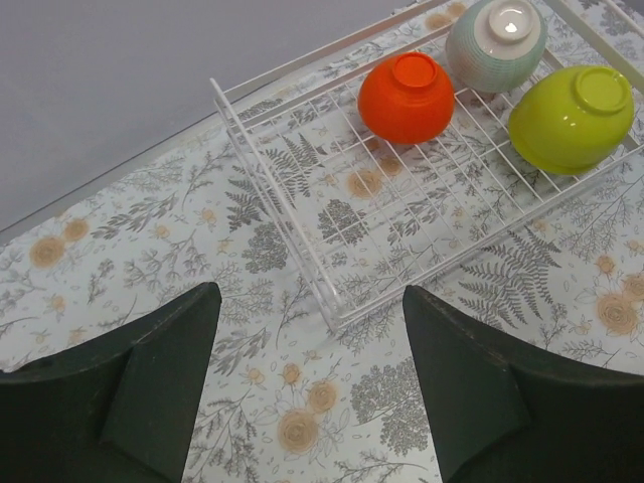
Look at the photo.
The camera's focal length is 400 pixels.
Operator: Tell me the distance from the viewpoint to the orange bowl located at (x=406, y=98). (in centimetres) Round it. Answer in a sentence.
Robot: From the viewpoint of this photo, the orange bowl located at (x=406, y=98) is 42cm away.
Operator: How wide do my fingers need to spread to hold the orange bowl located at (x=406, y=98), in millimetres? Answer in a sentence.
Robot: The orange bowl located at (x=406, y=98) has a width of 99mm.
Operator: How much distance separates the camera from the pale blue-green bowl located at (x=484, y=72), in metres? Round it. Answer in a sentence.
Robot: The estimated depth of the pale blue-green bowl located at (x=484, y=72) from the camera is 0.45m.
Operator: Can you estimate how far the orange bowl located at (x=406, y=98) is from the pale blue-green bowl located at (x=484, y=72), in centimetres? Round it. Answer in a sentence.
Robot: The distance separating the pale blue-green bowl located at (x=484, y=72) and the orange bowl located at (x=406, y=98) is roughly 11cm.
